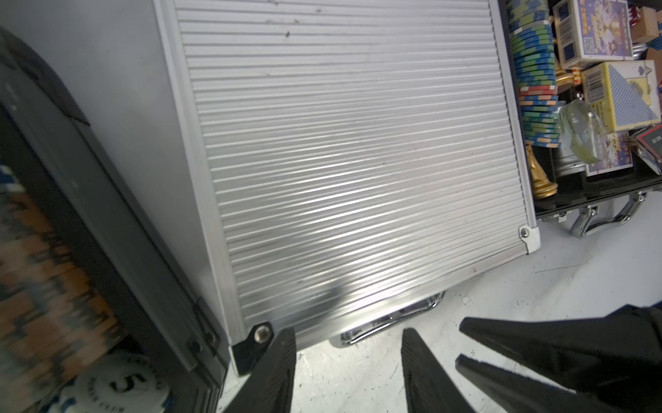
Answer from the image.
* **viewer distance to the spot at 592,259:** 274 mm
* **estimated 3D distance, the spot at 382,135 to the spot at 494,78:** 97 mm
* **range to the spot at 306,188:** 116 mm
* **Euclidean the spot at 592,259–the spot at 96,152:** 467 mm
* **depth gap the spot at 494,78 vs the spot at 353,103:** 32 mm
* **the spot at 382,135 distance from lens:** 129 mm
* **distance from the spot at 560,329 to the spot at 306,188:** 146 mm
